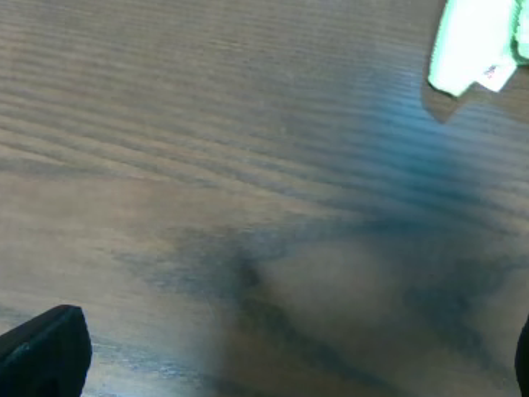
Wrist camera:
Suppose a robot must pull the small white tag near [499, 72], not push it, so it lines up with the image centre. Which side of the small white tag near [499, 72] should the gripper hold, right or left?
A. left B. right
A
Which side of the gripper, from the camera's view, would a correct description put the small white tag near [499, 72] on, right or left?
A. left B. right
B
